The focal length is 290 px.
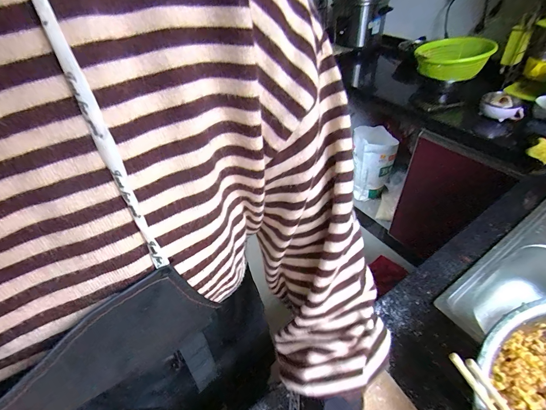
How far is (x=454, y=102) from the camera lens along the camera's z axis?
1.095m

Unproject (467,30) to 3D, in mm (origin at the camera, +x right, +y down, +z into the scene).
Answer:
(726, -652, 1104)

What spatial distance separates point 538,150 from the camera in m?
0.762

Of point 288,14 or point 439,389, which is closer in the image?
point 288,14

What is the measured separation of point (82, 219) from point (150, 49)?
3.54 inches

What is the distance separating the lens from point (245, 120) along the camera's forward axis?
17.4 centimetres

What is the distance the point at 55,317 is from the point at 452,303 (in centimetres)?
56.8

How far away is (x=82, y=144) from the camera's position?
13.5 centimetres

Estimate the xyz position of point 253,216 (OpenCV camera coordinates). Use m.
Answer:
(-0.017, 0.010, 0.247)

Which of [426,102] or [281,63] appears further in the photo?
[426,102]

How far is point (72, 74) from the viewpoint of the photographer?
121 millimetres

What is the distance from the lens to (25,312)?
15.0 centimetres

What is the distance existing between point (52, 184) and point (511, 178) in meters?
1.118

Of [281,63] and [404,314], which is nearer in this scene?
[281,63]

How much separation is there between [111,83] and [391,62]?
1456 mm

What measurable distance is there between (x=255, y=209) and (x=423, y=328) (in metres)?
0.412

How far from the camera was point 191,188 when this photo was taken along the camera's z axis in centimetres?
17.1

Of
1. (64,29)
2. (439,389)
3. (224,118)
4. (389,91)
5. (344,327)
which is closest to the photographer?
(64,29)

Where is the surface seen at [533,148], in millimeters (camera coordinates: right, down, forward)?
(692, -150, 779)

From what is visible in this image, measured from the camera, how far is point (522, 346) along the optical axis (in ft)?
1.307

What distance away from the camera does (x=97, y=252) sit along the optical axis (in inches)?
6.11

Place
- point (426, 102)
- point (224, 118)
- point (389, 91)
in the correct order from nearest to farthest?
1. point (224, 118)
2. point (426, 102)
3. point (389, 91)

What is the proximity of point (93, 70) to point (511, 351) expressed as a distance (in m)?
0.542
